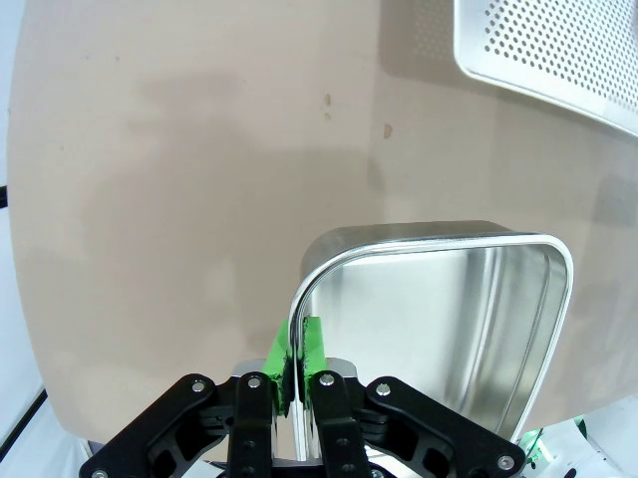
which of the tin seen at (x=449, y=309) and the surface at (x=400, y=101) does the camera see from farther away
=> The surface at (x=400, y=101)
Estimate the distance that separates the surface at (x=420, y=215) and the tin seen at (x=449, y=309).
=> 12.5 centimetres
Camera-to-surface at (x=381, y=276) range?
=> 21.3 centimetres
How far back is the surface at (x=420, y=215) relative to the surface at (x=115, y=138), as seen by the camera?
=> 5.6 centimetres
